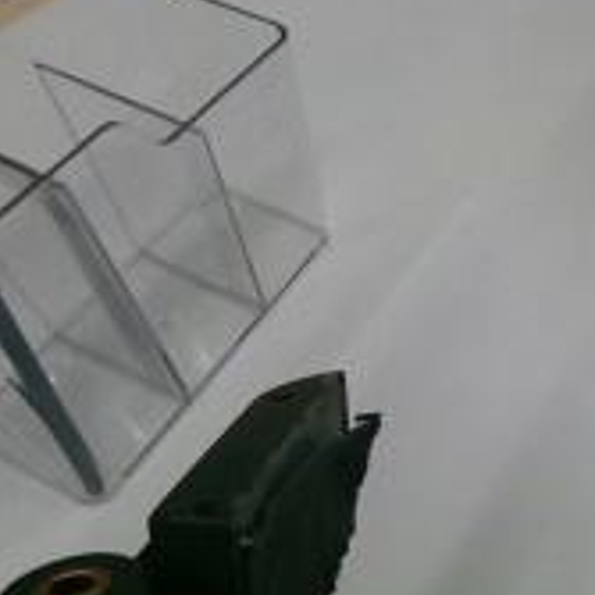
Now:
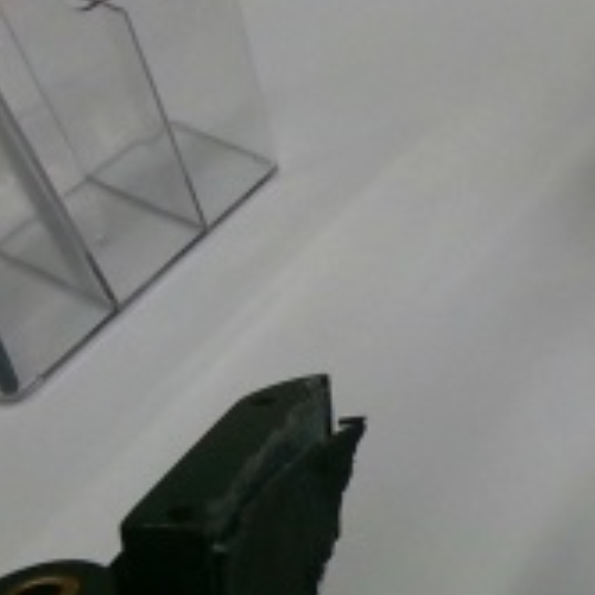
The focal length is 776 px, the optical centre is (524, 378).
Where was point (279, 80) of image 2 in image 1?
[317, 133]
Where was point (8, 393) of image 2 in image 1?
[95, 493]
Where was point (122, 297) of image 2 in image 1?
[192, 385]
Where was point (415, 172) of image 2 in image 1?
[462, 237]
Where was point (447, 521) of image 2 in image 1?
out of view
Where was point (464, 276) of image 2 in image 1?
[521, 351]
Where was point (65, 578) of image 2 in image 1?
on the gripper
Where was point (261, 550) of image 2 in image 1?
on the gripper
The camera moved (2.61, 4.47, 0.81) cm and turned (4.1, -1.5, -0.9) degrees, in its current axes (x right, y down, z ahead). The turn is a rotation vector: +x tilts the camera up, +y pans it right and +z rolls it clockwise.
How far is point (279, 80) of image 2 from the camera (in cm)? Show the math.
Match in image 1: (317, 133)
Lens distortion: small
Corrected for the turn = (317, 133) rotated by (-4.1, 1.5, 0.9) degrees = (346, 191)
Shift in y = 191 - 80 = 111 px
Pixels from centre = 191 - 378 = -187 px
Depth = (focal length * move down - pixels from centre * move ahead) / shift = (776 * 4.47 - (-187) * 0.81) / 111 = (3468.72 - (-151.47)) / 111 = 3620.19 / 111 = 32.6 cm
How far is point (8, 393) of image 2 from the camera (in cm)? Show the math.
Match in image 1: (95, 493)
Lens distortion: small
Corrected for the turn = (95, 493) rotated by (-4.1, 1.5, 0.9) degrees = (114, 542)
Shift in y = 542 - 393 = 149 px
Pixels from centre = 542 - 378 = 164 px
Depth = (focal length * move down - pixels from centre * move ahead) / shift = (776 * 4.47 - 164 * 0.81) / 149 = (3468.72 - 132.84) / 149 = 3335.88 / 149 = 22.4 cm
